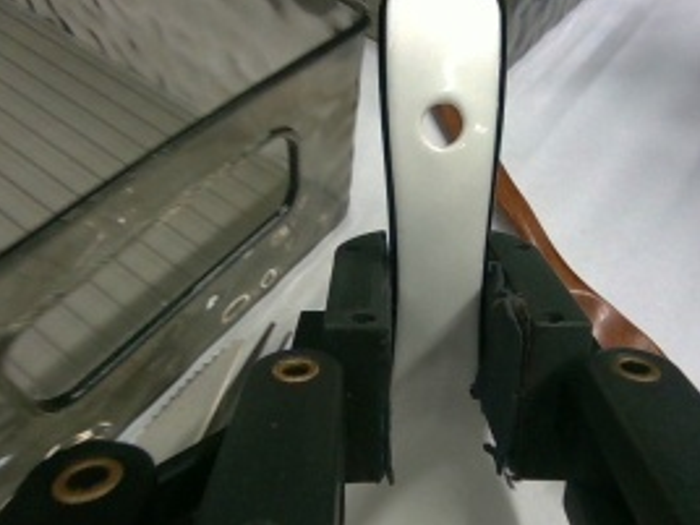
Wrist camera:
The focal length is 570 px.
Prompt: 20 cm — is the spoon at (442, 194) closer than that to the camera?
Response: Yes.

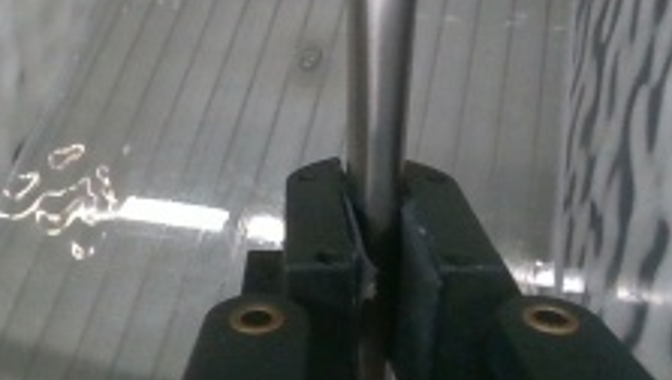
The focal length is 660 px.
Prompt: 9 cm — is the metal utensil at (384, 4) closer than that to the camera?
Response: Yes.

